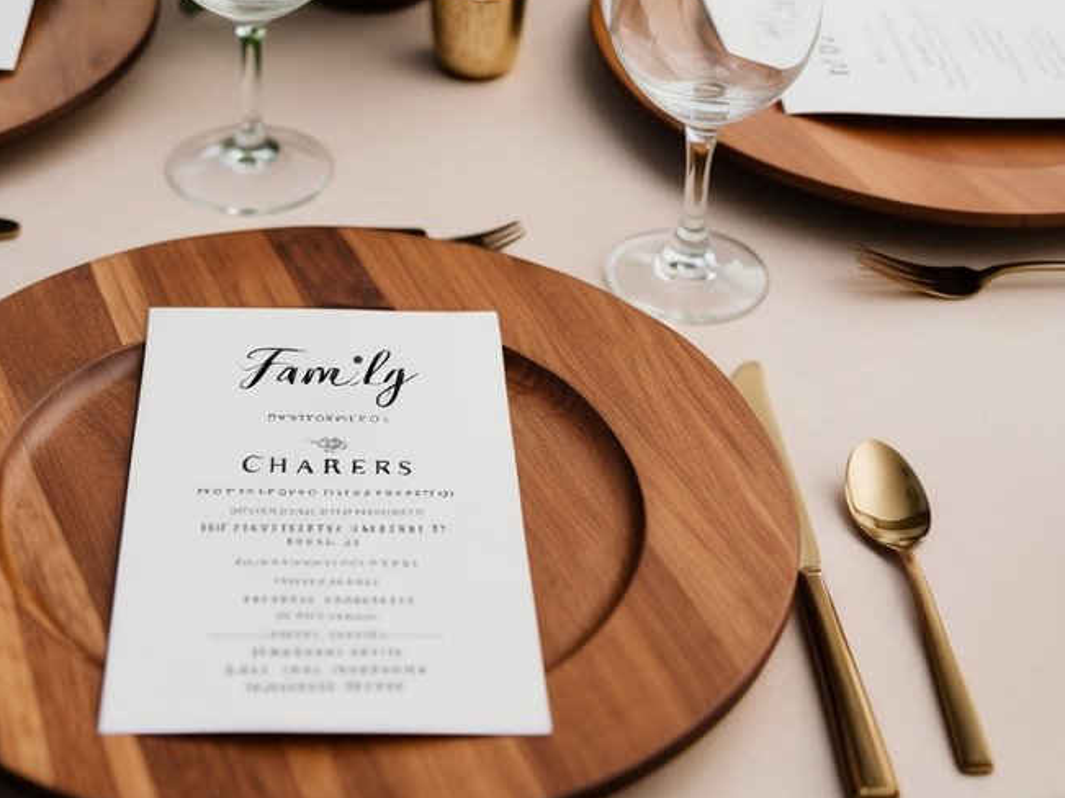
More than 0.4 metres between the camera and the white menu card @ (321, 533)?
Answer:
Yes.
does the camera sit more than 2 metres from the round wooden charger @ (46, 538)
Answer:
No.
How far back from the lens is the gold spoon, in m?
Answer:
1.020 metres.
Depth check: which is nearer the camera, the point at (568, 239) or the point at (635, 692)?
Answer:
The point at (635, 692).
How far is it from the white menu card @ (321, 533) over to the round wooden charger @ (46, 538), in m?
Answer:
0.095 metres.
